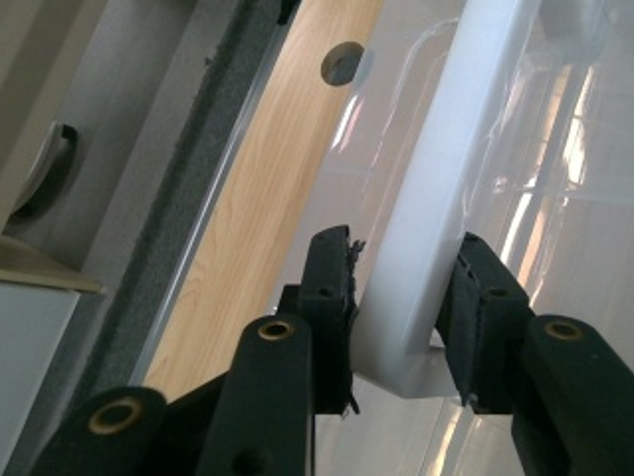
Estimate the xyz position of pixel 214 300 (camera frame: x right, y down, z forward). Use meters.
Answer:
(-0.098, 0.061, 0.425)

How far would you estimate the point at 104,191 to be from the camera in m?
1.538

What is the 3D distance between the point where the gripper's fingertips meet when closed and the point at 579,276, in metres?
0.231

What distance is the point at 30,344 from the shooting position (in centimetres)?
128.2

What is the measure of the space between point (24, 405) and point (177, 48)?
1239 mm

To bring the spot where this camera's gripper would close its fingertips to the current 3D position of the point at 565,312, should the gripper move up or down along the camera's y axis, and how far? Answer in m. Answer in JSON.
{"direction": "down", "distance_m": 0.044}

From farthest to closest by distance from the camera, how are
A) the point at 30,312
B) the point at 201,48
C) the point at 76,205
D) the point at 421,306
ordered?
the point at 76,205
the point at 201,48
the point at 30,312
the point at 421,306

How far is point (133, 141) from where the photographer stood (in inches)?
60.17

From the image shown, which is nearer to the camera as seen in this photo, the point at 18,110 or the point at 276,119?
the point at 276,119

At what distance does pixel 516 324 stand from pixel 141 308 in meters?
1.380

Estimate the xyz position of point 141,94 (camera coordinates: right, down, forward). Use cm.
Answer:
(-62.4, -51.5, 157.7)

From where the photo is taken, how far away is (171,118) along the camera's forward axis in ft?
4.813

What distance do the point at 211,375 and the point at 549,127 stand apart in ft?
1.171

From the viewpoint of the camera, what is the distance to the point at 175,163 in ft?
4.608

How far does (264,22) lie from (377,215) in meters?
1.240

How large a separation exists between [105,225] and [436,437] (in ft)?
4.730

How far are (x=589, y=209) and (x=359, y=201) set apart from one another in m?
0.173

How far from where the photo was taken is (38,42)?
113.8 cm

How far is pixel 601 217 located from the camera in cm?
27.8

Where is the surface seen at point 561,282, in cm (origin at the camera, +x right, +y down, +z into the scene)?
(16.8, 3.1, 28.2)

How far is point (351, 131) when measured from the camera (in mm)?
388

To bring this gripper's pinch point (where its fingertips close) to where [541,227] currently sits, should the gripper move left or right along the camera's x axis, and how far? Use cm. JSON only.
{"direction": "right", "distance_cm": 14.1}

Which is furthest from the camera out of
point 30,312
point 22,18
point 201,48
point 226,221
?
point 201,48

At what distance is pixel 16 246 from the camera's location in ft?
5.204

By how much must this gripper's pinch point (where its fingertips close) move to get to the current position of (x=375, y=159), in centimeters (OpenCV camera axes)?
(3.2, -7.4, 25.7)

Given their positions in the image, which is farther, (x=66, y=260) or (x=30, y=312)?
(x=66, y=260)
